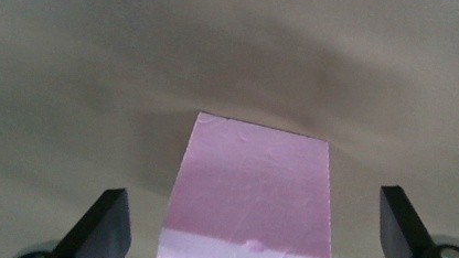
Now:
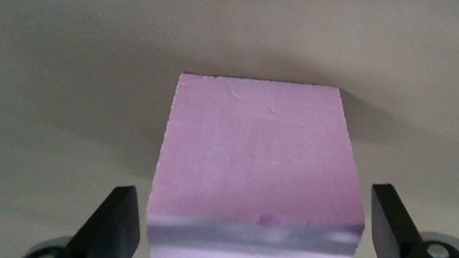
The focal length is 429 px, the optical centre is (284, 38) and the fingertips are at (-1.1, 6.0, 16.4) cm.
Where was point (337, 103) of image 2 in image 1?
[324, 155]
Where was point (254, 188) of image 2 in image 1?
[247, 220]
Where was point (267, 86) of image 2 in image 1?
[269, 133]
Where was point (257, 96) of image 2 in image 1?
[259, 140]
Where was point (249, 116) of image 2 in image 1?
[251, 157]
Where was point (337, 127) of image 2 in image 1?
[321, 176]
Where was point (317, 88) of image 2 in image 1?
[310, 140]
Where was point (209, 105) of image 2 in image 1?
[219, 143]
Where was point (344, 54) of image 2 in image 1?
[337, 114]
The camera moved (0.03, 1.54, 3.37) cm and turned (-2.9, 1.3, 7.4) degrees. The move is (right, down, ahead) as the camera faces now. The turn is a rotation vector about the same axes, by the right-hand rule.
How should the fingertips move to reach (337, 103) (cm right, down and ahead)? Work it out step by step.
Match in image 1: (324, 155)
Lens distortion: small
With the camera's turn undone = (324, 155) rotated by (2.9, -1.3, -7.4) degrees = (327, 126)
Parallax in y = 126 - 103 = 23 px
Pixels from centre = 126 - 38 = 88 px
Depth = (focal length * move down - pixels from centre * move ahead) / parallax = (429 * 1.54 - 88 * 3.37) / 23 = (660.66 - 296.56) / 23 = 364.1 / 23 = 15.8 cm
Right of the camera = (x - centre x) * depth / focal length = (337 - 284) * 15.8 / 429 = 2.0 cm
Down from the camera = (y - centre y) * depth / focal length = (103 - 38) * 15.8 / 429 = 2.4 cm
Offset = (right, down, depth) - fingertips = (2.0, 2.4, 15.8) - (-1.1, 6.0, 16.4) = (3.1, -3.6, -0.6) cm
If I closed now, would that point be between the fingertips? no
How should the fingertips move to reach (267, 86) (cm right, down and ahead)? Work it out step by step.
Match in image 1: (269, 133)
Lens distortion: small
With the camera's turn undone = (269, 133) rotated by (2.9, -1.3, -7.4) degrees = (270, 112)
Parallax in y = 112 - 86 = 26 px
Pixels from centre = 112 - 38 = 74 px
Depth = (focal length * move down - pixels from centre * move ahead) / parallax = (429 * 1.54 - 74 * 3.37) / 26 = (660.66 - 249.38) / 26 = 411.28 / 26 = 15.8 cm
Right of the camera = (x - centre x) * depth / focal length = (267 - 284) * 15.8 / 429 = -0.6 cm
Down from the camera = (y - centre y) * depth / focal length = (86 - 38) * 15.8 / 429 = 1.8 cm
Offset = (right, down, depth) - fingertips = (-0.6, 1.8, 15.8) - (-1.1, 6.0, 16.4) = (0.5, -4.2, -0.6) cm
If I closed now, would that point be between the fingertips? no
